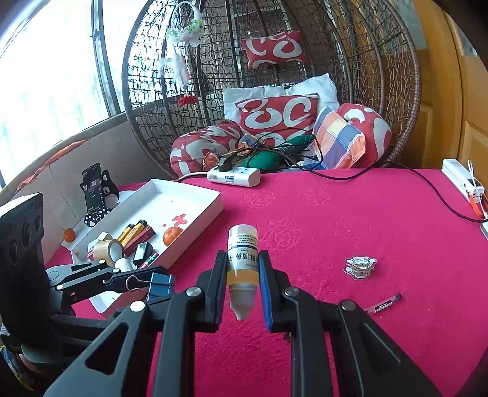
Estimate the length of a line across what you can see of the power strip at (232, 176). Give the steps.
True size ≈ 13.7 cm
Endpoints: (205, 175), (260, 178)
Apparent size = sqrt((260 - 205)^2 + (178 - 175)^2) = 55 px
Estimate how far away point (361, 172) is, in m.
0.36
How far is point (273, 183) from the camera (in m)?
0.41
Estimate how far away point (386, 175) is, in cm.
33.2
